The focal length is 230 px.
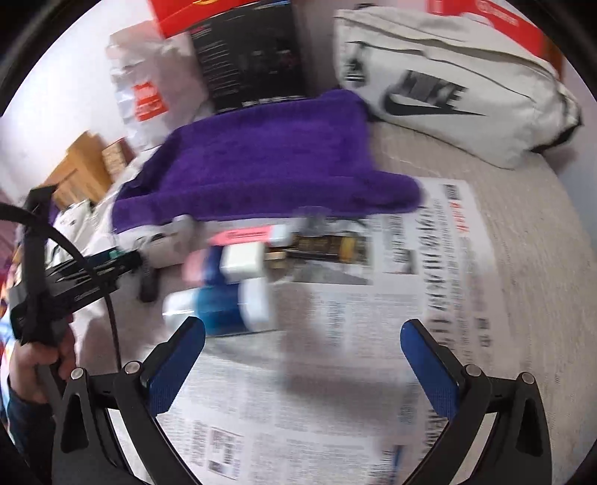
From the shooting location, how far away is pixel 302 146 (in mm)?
269

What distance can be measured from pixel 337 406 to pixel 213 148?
36.7 cm

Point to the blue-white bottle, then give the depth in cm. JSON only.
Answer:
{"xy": [220, 306], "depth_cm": 13.3}

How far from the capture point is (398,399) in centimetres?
11.1

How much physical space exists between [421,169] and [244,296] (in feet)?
0.746

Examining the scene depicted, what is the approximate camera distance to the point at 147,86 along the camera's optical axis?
0.266 metres

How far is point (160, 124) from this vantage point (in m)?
0.355

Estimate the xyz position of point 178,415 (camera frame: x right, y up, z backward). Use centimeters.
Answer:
(-9.2, -11.9, -11.9)

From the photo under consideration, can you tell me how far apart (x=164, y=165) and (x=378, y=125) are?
0.348 m

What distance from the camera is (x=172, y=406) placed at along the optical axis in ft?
0.403

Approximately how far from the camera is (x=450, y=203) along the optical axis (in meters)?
0.183

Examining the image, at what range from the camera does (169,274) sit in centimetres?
19.8

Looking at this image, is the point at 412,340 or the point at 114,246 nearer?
the point at 412,340

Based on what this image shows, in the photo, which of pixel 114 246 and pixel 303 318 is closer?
pixel 303 318

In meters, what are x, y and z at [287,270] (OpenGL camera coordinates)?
(-0.013, -0.013, -0.180)

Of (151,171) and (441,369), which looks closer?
(441,369)

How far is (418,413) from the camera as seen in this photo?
103 mm

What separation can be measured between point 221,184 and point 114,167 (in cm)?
83.4
